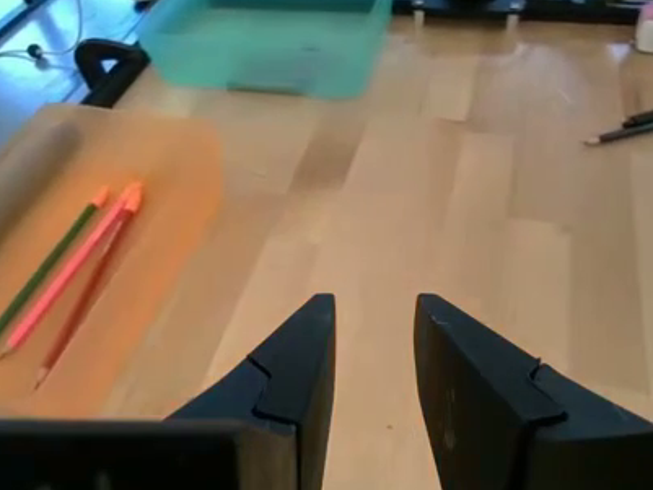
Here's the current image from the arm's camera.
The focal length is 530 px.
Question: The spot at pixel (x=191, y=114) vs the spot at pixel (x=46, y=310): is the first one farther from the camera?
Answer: Yes.

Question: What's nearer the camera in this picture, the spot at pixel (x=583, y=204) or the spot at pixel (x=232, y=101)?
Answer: The spot at pixel (x=583, y=204).

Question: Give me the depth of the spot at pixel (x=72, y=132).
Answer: 499 mm.

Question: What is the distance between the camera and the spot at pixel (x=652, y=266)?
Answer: 381 mm.

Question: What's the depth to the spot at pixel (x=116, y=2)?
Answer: 2855 mm.

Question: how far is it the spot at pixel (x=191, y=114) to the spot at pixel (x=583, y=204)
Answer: 393 mm.

